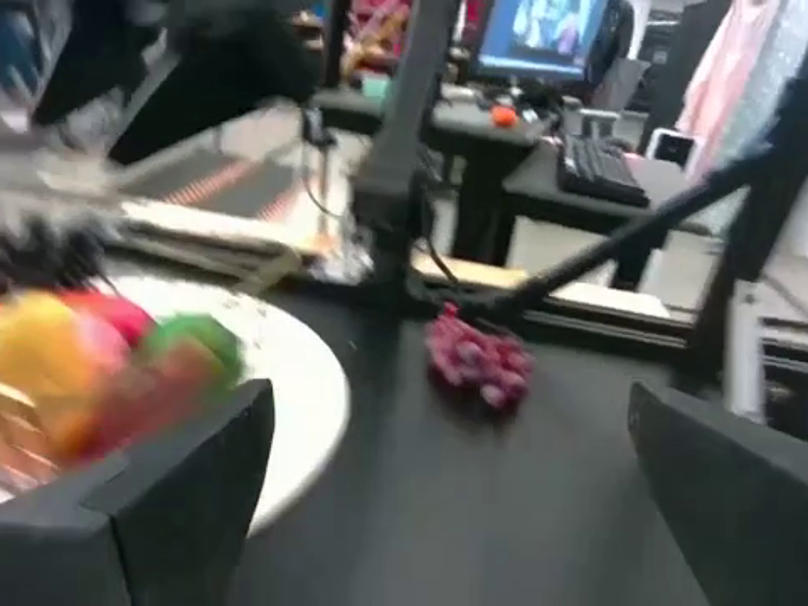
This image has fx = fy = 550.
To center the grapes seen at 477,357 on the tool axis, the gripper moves 5.0 centimetres to the right and 14.6 centimetres down.
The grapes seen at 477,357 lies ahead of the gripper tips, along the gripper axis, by 33.3 centimetres.
